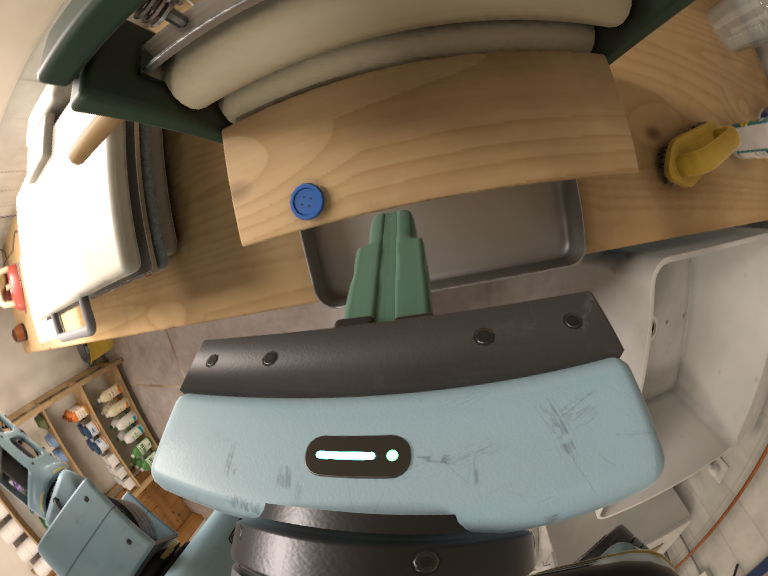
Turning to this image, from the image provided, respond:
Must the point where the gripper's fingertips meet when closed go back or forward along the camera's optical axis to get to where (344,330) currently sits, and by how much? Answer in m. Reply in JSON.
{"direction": "back", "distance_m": 0.080}

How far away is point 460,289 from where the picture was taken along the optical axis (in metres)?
1.165

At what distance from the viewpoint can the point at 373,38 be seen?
5.71 inches

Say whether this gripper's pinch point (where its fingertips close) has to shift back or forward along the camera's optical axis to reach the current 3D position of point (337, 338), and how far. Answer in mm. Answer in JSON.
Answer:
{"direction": "back", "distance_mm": 81}

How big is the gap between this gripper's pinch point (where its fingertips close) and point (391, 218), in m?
0.013

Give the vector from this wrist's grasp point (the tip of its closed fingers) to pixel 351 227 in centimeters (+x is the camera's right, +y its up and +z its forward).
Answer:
(-4.1, 3.5, 16.2)

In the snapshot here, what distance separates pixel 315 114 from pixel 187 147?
0.285 meters

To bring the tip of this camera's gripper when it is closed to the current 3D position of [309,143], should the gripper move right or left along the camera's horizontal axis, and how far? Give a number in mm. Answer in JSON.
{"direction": "left", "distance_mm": 55}

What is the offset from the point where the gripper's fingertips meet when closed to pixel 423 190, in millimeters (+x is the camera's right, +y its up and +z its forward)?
(18, 29, 22)

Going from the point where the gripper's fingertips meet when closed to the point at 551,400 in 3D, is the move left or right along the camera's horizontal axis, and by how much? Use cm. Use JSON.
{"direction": "right", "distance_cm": 2.3}

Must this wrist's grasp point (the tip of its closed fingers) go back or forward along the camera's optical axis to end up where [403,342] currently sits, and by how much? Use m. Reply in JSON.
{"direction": "back", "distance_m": 0.087}

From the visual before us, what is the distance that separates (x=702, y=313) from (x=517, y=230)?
0.762 m

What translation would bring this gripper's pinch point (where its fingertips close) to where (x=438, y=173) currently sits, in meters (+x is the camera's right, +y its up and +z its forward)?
(0.027, 0.039, 0.018)

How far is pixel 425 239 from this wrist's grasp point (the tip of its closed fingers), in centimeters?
16.0

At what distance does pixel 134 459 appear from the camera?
158.9 centimetres

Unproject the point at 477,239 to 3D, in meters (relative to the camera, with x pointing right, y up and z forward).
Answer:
(0.098, 0.051, 0.296)

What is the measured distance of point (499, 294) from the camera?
1146 millimetres

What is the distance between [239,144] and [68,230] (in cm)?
33.6

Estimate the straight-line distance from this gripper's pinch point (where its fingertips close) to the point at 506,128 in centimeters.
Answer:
9.8

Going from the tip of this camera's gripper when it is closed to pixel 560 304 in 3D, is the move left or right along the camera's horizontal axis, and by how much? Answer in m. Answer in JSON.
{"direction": "right", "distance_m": 0.035}
